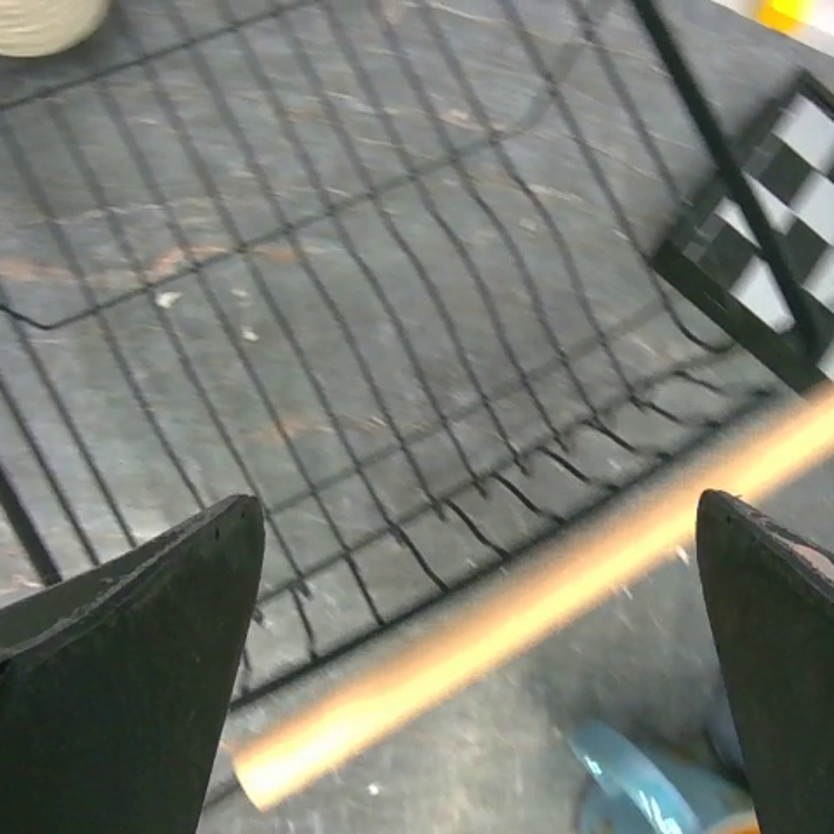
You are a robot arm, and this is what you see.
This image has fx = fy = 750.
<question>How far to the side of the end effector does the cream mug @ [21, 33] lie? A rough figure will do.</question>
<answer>For the fingers to line up with the cream mug @ [21, 33], the hand should shift 22 centimetres left.</answer>
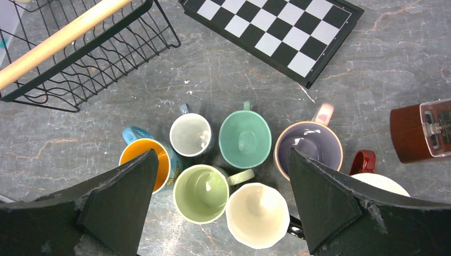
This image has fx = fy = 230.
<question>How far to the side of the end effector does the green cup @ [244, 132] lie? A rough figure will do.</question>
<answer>For the fingers to line up with the green cup @ [244, 132], the hand should shift 4 centimetres right.</answer>
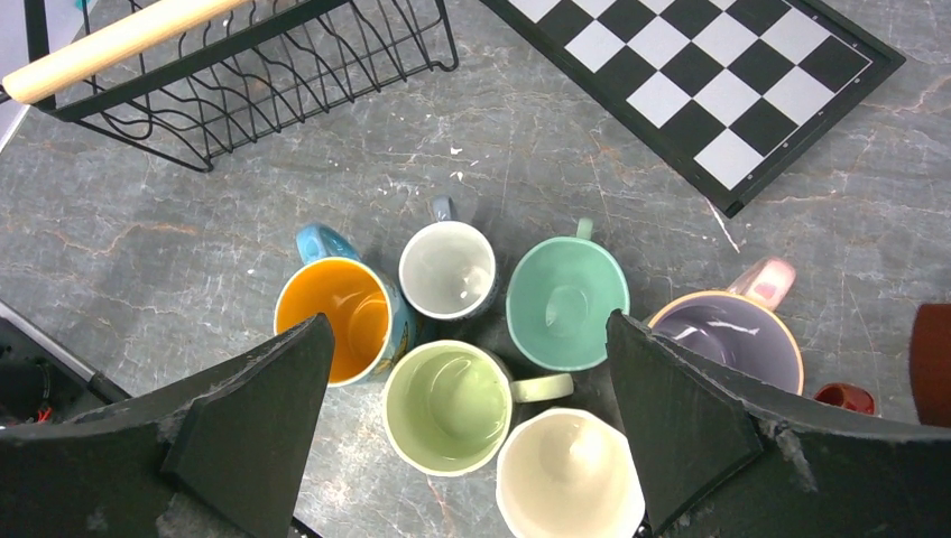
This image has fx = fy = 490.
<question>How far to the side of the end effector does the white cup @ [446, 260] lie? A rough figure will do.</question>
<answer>For the fingers to line up with the white cup @ [446, 260], the hand should shift 2 centimetres left.</answer>
